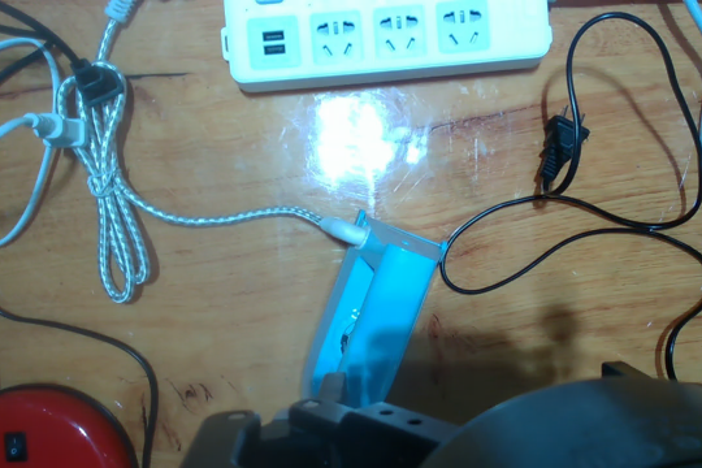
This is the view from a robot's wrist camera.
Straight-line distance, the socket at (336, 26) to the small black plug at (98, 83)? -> 6.4 inches
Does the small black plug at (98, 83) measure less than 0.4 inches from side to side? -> No
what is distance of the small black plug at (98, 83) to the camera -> 15.4 inches
